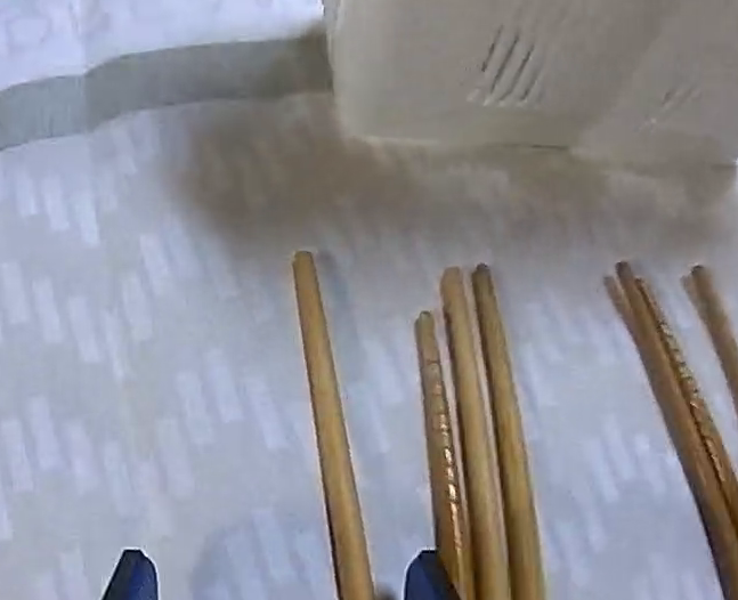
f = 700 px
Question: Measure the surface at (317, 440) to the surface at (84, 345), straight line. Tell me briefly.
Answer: Measured point to point, the surface at (317, 440) and the surface at (84, 345) are 5.6 cm apart.

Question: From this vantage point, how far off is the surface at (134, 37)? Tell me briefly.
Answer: In camera coordinates, the surface at (134, 37) has a depth of 18.7 cm.

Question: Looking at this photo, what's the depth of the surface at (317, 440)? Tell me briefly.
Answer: The z-distance from the camera to the surface at (317, 440) is 14.5 cm.

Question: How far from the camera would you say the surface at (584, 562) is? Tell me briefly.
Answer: Along the camera's viewing axis, the surface at (584, 562) is 14.5 cm out.

